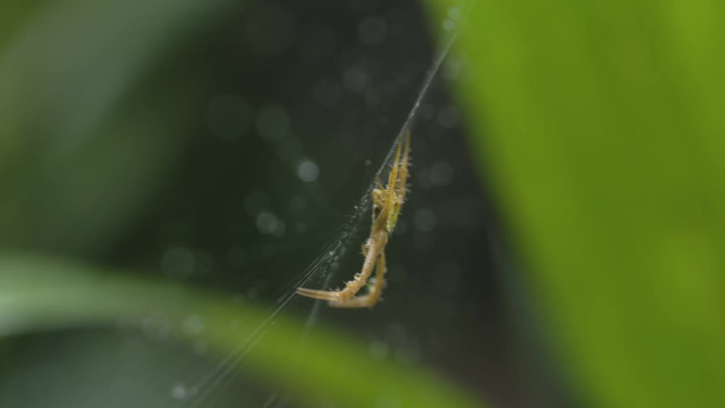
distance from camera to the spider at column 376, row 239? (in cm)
9.0 centimetres
